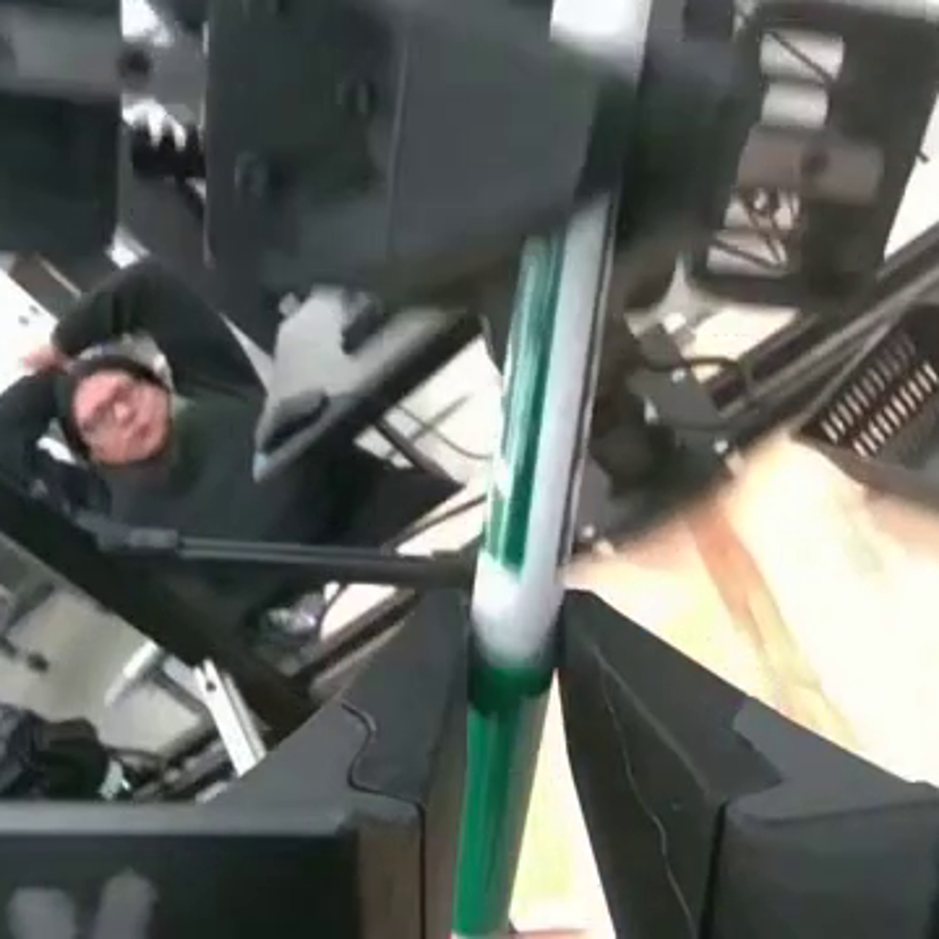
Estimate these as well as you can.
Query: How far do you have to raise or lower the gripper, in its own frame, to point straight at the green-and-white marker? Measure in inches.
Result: 1.4 up
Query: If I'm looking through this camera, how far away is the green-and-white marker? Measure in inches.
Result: 3.6
